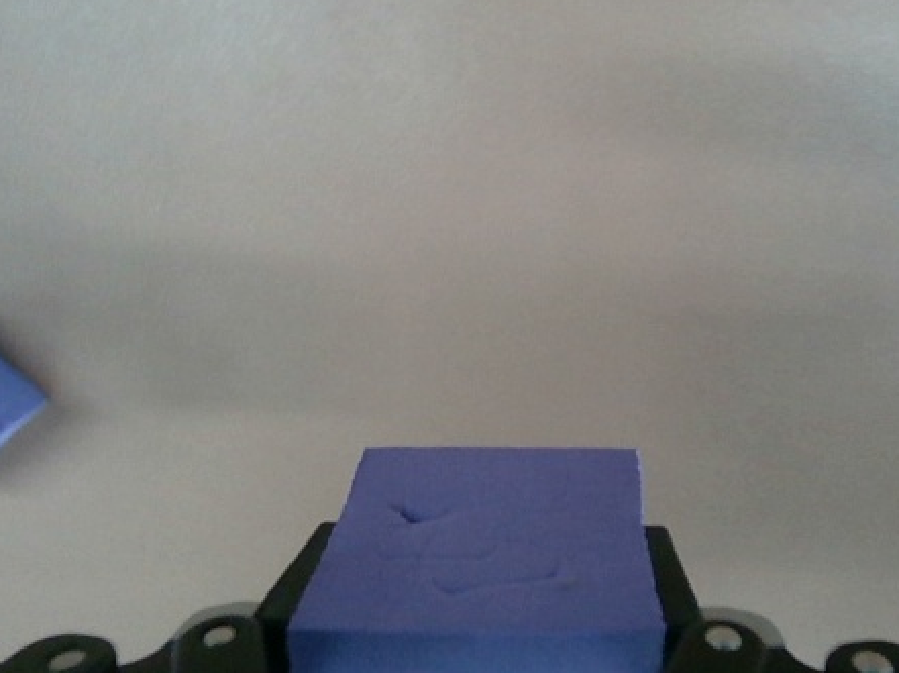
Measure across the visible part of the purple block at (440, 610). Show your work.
Actual span ≈ 5.5 cm
Edges: (296, 610), (659, 610)
Apparent span = 659 - 296 = 363 px
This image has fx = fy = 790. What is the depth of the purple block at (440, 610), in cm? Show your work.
Distance = focal length × actual span / apparent span = 790 × 5.5 / 363 = 12.0 cm
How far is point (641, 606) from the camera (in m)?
0.120
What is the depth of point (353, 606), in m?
0.119
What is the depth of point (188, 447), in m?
0.352
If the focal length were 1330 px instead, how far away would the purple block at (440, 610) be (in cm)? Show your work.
Distance = focal length × actual span / apparent span = 1330 × 5.5 / 363 = 20.2 cm
